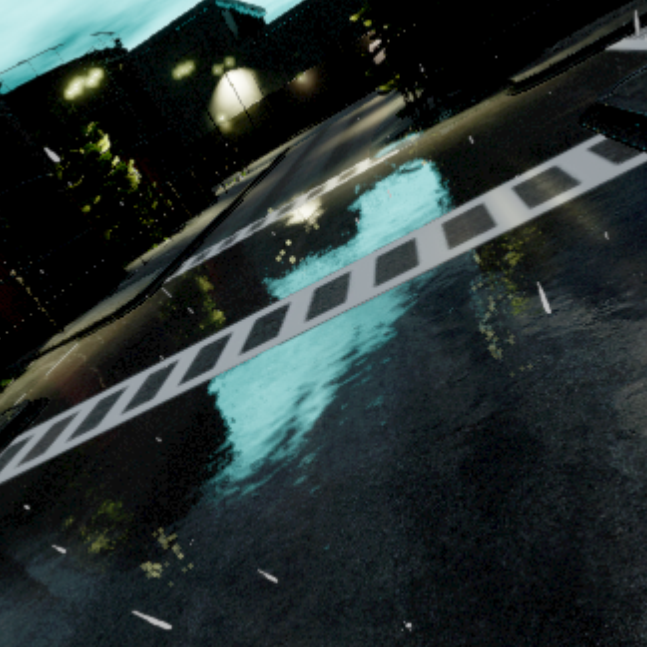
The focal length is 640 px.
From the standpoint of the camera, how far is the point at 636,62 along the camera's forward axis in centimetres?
1629

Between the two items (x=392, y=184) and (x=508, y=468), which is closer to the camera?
(x=508, y=468)

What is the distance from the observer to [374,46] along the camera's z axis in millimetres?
80896

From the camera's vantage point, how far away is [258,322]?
13371 millimetres

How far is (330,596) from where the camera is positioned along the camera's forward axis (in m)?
4.65

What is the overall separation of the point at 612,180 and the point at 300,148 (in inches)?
1973

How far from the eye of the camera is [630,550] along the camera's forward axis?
3607 millimetres

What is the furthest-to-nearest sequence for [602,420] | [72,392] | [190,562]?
[72,392]
[190,562]
[602,420]

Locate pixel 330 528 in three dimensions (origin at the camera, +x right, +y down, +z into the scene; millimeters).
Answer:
(59, 1835, 5469)

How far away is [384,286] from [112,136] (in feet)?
142

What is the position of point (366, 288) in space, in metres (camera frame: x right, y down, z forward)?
(0.77, -0.53, 11.48)

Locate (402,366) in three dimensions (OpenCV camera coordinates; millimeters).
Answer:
(964, 560, 7769)

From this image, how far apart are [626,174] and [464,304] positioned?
134 inches

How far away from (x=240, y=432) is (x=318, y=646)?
458cm

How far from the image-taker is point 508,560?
404 cm

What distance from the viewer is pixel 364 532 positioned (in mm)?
5158

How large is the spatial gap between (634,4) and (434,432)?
2288 centimetres

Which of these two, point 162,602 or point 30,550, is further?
point 30,550

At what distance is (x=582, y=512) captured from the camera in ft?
13.4

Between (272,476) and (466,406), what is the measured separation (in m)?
2.31

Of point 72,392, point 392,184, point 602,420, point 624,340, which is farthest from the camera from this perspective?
point 392,184

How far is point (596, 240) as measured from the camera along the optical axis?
8096 mm
